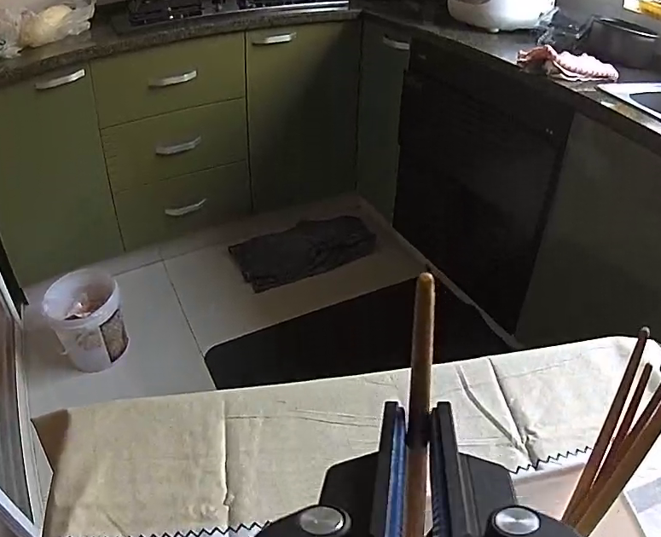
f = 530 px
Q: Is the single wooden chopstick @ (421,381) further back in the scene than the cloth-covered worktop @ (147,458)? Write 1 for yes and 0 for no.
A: 0
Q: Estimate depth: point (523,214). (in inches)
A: 47.0 in
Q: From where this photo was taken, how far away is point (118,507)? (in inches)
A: 14.1 in
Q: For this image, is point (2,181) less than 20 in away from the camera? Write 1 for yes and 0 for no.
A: 0
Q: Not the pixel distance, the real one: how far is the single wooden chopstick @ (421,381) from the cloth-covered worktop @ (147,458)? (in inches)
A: 13.7 in
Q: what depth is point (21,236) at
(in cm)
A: 148.2 cm
